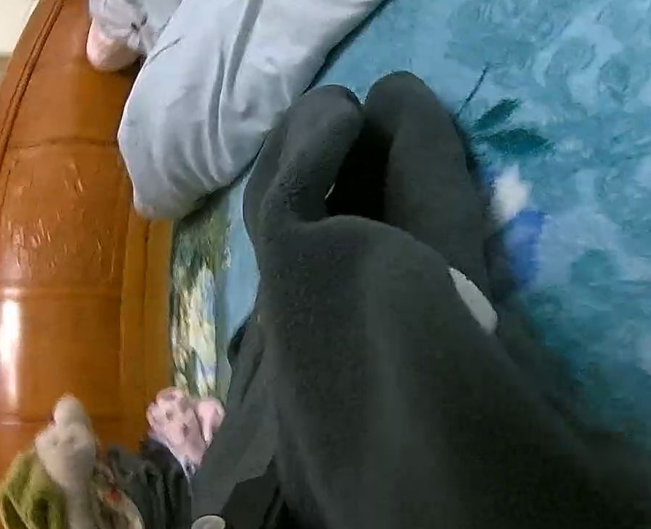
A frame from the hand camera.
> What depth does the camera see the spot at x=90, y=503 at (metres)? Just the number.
0.391
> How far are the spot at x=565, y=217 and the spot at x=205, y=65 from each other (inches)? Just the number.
15.3
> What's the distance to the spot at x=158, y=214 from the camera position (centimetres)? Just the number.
65.5
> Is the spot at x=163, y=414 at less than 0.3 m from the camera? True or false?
False.
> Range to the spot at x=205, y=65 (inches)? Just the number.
16.0
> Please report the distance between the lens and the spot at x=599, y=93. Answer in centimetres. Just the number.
11.5
